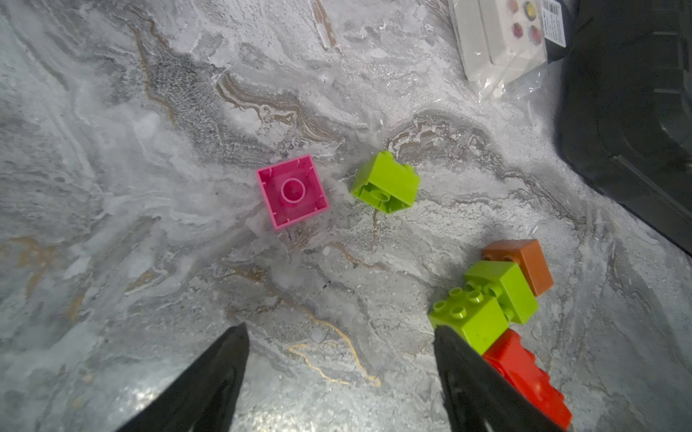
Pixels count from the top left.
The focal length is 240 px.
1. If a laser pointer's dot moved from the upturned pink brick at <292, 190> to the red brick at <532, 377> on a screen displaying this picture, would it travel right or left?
right
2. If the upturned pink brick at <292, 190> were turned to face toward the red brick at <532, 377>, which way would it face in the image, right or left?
right
